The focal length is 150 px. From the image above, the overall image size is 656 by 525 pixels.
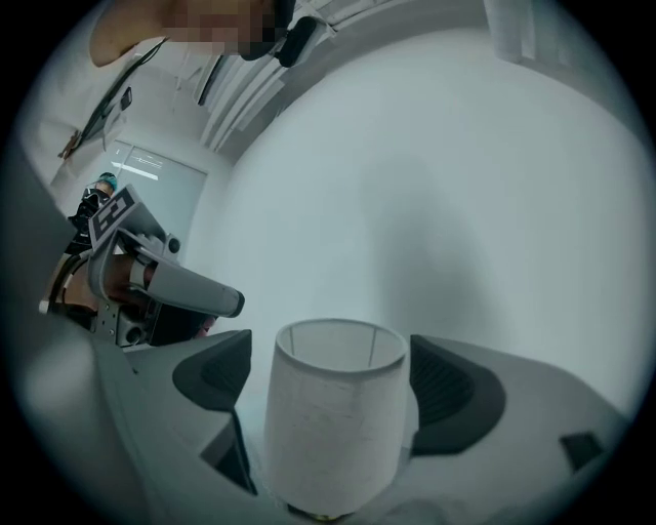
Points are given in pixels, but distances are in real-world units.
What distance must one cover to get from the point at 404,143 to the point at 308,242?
433mm

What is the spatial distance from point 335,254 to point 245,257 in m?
0.65

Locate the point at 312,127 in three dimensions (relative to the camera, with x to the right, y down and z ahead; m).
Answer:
(-0.092, -0.704, 0.679)

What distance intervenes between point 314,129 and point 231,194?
127.6cm

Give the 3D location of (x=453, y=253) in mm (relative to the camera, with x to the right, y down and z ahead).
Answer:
(247, -11, 260)

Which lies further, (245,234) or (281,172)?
(245,234)

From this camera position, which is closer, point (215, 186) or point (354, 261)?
point (354, 261)

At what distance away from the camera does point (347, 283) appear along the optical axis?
0.41m

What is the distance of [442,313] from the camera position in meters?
0.26

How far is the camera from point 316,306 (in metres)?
0.46

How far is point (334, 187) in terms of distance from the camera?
49.5 centimetres

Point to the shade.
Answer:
(332,410)

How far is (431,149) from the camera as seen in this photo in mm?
306

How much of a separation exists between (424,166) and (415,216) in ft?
0.46

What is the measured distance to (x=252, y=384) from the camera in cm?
63.3

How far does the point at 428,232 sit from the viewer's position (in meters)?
0.30

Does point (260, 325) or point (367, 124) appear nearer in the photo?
point (367, 124)

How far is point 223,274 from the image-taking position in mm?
1079
